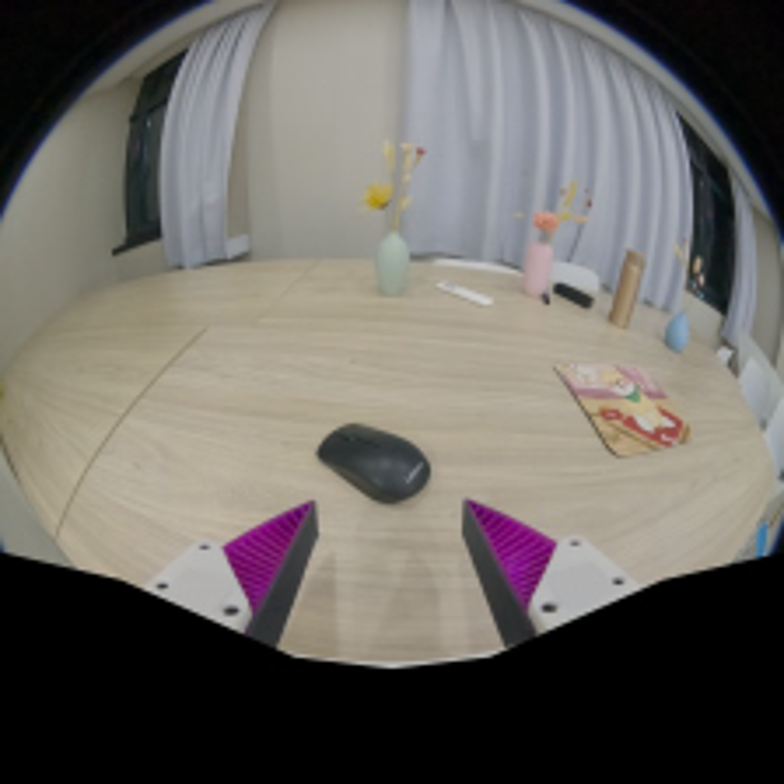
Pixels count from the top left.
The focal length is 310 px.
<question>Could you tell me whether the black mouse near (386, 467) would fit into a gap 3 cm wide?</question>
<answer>no</answer>
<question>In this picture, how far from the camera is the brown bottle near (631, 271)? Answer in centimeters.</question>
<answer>around 54.0 cm</answer>
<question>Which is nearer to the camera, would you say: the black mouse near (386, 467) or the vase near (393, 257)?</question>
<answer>the black mouse</answer>
